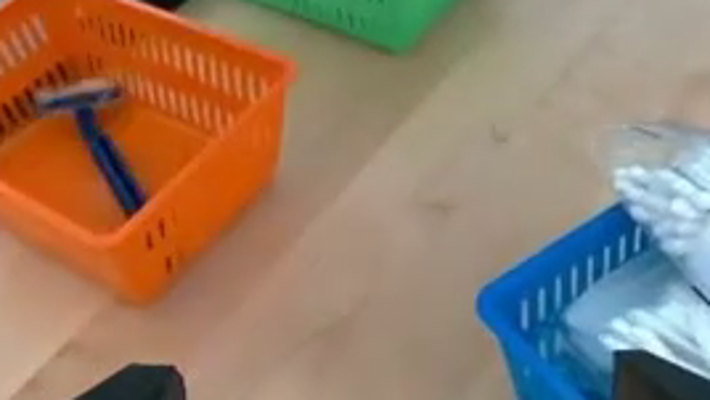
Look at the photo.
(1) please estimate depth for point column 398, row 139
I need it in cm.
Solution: Approx. 39 cm.
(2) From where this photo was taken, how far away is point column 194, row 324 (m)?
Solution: Approx. 0.32 m.
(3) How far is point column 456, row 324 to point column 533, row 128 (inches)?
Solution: Approx. 4 in.
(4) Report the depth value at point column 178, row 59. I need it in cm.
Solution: Approx. 38 cm.
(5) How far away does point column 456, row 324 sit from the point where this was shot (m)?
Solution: Approx. 0.32 m.
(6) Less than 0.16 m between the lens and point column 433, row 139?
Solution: No.
